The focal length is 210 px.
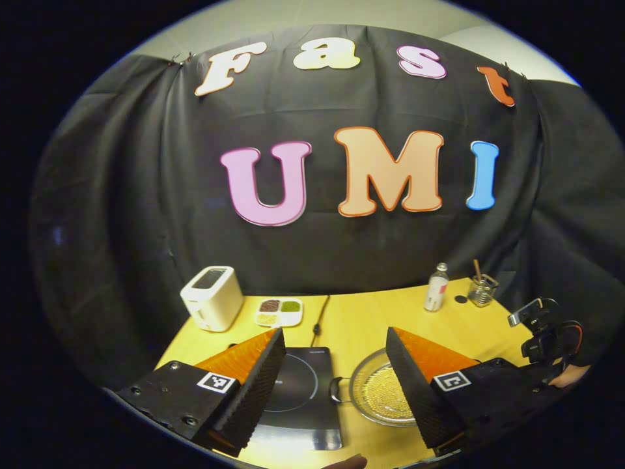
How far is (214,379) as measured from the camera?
0.065m

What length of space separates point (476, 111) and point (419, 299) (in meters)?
0.812

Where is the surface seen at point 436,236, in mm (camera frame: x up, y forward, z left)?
(-5, 628, -426)

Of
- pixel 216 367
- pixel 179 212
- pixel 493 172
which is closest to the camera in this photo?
pixel 216 367

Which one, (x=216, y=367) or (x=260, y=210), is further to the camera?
(x=260, y=210)

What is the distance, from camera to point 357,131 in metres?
0.519

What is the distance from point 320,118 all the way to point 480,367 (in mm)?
664

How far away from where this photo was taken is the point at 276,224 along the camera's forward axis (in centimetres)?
66.8

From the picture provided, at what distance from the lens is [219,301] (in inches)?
21.30

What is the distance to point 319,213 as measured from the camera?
2.087ft

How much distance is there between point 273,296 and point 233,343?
320 mm

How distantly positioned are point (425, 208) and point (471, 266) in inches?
15.40

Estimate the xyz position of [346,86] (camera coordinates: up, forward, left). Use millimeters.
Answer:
(515, 481, -85)

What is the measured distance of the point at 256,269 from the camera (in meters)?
0.748

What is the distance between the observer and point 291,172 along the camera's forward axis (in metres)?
0.592

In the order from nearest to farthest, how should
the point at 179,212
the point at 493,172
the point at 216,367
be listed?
1. the point at 216,367
2. the point at 493,172
3. the point at 179,212

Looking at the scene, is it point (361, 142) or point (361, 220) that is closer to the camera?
point (361, 142)

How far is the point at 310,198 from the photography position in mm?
619

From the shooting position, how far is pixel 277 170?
0.603 meters

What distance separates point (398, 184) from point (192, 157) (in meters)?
0.702

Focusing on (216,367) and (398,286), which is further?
(398,286)

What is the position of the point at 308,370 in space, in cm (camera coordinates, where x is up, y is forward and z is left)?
(-33.1, 35.8, 1.9)

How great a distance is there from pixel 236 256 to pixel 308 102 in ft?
2.096
